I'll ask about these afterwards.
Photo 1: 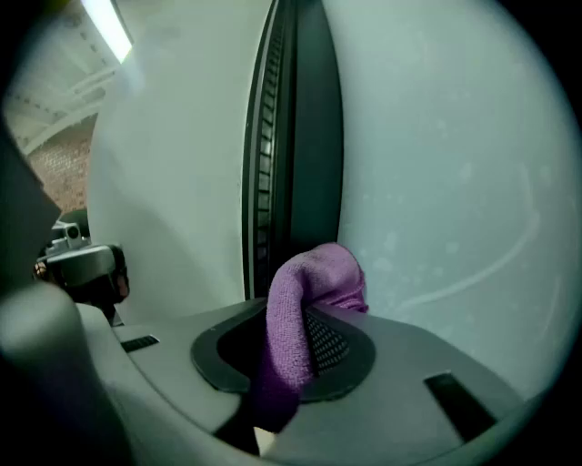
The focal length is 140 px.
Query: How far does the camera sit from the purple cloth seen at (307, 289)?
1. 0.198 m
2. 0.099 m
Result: 2.
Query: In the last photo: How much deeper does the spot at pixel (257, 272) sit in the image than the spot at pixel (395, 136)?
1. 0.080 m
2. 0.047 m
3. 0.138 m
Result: 2.
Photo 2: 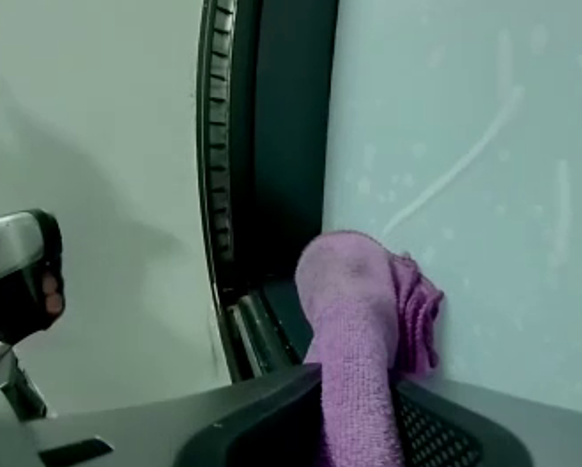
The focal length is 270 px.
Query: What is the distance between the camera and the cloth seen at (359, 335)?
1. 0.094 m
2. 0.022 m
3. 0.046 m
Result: 1.
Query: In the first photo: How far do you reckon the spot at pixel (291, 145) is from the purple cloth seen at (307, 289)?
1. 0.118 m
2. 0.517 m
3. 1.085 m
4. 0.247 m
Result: 1.
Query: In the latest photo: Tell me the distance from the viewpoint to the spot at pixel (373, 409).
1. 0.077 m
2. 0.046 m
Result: 1.
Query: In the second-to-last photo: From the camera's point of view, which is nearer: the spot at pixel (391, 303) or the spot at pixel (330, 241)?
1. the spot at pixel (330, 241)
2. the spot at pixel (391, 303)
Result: 2.
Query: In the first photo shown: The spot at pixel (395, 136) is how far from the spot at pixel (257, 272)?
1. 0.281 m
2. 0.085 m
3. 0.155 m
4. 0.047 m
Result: 3.
